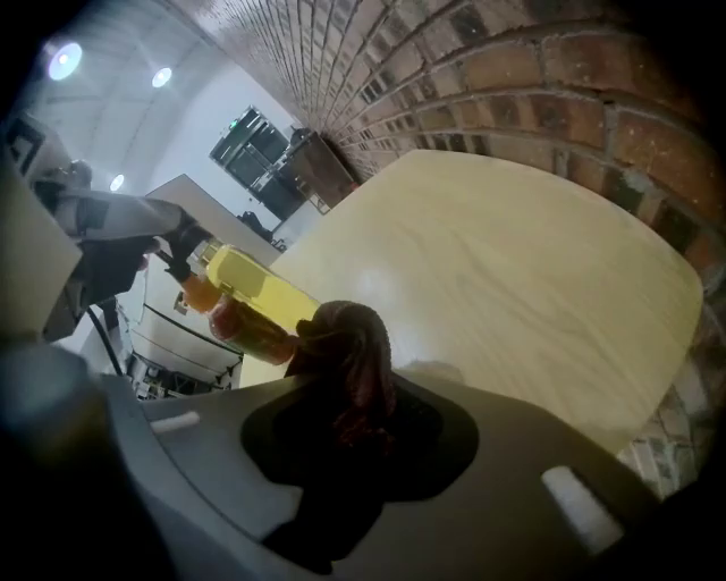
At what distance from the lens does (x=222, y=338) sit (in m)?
0.142

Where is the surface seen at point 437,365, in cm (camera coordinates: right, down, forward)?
(5.8, 6.4, 12.1)

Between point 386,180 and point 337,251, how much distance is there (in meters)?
0.219

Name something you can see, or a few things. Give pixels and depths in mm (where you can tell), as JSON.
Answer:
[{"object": "dark reddish cloth", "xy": [346, 353], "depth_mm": 93}, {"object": "bottle", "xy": [259, 297]}]

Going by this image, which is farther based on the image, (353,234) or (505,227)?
(353,234)

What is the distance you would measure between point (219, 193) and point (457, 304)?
5.797 metres

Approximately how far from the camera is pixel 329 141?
1537mm

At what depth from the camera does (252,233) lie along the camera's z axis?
1.776 m

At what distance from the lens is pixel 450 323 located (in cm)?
13.2

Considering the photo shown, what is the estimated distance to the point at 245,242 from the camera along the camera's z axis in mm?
1630

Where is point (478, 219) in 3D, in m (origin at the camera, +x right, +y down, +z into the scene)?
(0.131, -0.074, 0.168)

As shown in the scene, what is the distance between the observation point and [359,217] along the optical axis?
337mm

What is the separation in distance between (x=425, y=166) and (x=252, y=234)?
6.806 feet

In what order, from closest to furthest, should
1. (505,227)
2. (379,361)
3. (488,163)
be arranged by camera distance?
(379,361) → (505,227) → (488,163)

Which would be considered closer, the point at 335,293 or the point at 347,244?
the point at 335,293

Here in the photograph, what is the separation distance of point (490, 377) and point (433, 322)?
63mm

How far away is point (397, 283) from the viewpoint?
19.0 centimetres

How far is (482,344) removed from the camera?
10.9 centimetres
